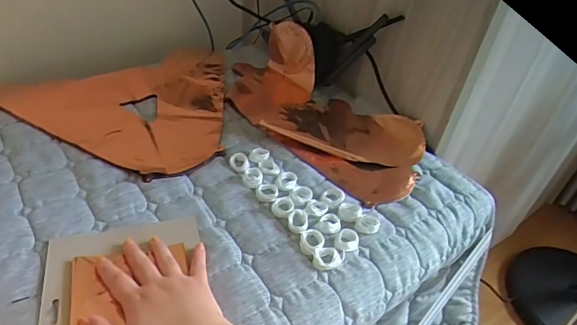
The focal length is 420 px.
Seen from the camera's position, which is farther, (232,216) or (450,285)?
(450,285)

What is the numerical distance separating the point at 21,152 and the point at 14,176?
0.05m

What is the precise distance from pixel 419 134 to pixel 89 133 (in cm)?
51.7

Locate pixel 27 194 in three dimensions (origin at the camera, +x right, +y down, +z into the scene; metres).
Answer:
(-0.330, 0.040, 0.526)

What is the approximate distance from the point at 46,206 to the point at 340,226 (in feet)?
1.21

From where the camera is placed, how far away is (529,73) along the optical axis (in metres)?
0.73

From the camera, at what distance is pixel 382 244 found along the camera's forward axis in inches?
20.48

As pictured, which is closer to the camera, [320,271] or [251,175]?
[320,271]

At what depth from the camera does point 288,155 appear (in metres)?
0.63

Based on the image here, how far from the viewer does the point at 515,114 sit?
31.24 inches

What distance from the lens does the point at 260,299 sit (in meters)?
0.45

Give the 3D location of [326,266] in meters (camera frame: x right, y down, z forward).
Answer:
(0.044, 0.120, 0.480)

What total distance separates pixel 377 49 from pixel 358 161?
21.1cm

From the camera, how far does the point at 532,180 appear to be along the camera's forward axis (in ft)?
3.90

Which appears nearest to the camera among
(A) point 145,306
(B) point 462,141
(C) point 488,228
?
(A) point 145,306

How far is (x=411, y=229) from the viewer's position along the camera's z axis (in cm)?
54.2

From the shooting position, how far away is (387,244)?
1.706 ft

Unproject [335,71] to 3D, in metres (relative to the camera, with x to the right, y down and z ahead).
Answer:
(0.083, -0.162, 0.740)

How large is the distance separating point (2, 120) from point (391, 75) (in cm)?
61.1

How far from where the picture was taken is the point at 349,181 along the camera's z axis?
0.62 metres

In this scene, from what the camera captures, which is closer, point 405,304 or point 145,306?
point 145,306

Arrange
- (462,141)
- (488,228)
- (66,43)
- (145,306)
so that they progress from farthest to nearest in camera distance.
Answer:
1. (66,43)
2. (462,141)
3. (488,228)
4. (145,306)

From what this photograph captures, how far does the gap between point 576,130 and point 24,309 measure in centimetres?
125.9
